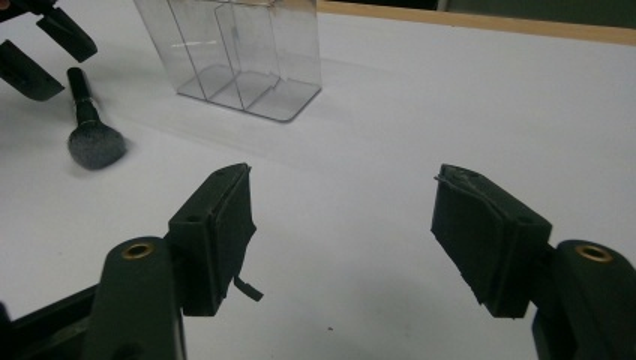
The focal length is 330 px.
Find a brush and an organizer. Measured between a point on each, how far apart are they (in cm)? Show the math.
Brush: at (90, 128), depth ≈ 23.0 cm
Organizer: at (236, 57), depth ≈ 22.5 cm
Difference across the image ≈ 11.5 cm
Depth difference = 23.0 - 22.5 = 0.5 cm
Total distance = √(difference across the image² + depth difference²) = √(11.5² + 0.5²) = 11.5 cm
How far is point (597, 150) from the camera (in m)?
0.214
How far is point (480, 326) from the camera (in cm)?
14.6
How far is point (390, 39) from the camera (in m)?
0.339
